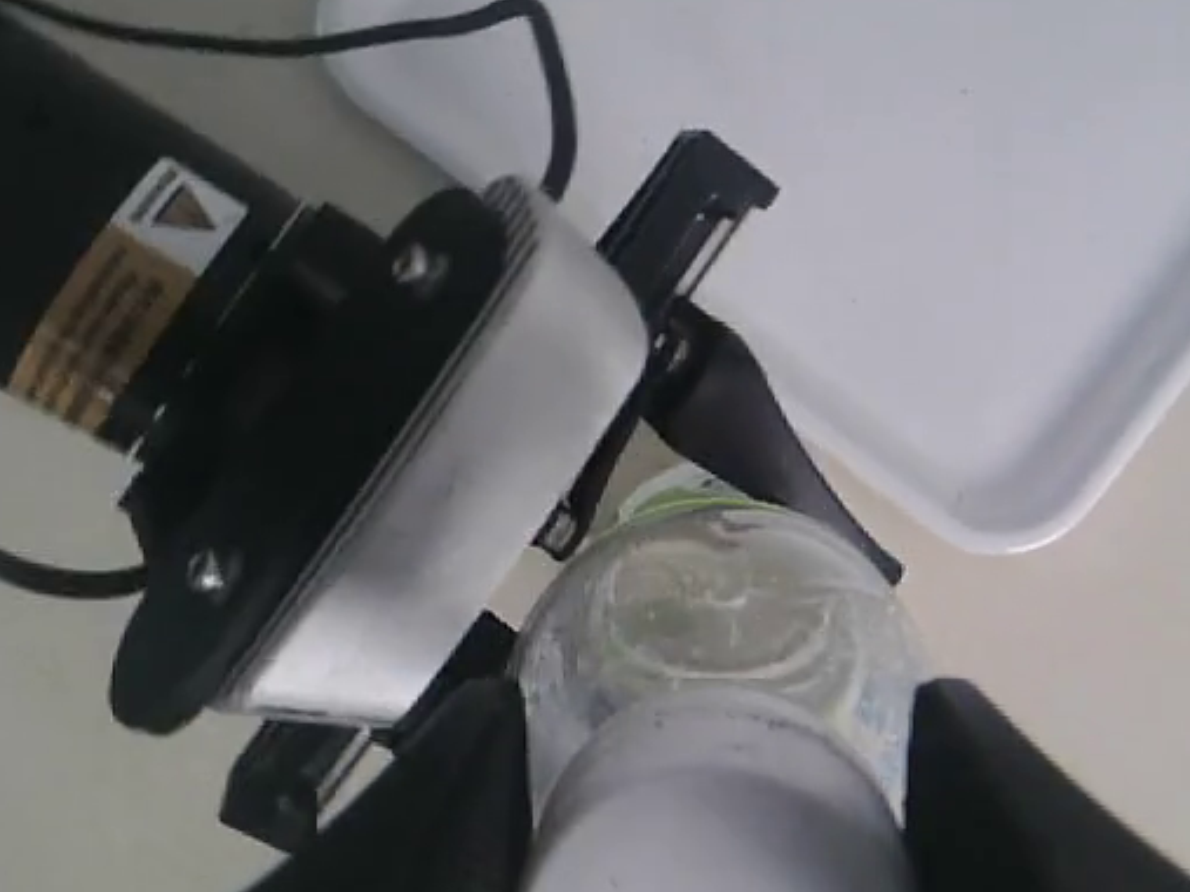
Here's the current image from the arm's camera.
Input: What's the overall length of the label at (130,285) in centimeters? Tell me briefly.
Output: Approximately 4.5 centimeters.
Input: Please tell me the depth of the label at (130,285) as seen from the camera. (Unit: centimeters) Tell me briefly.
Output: 18.1 centimeters or so.
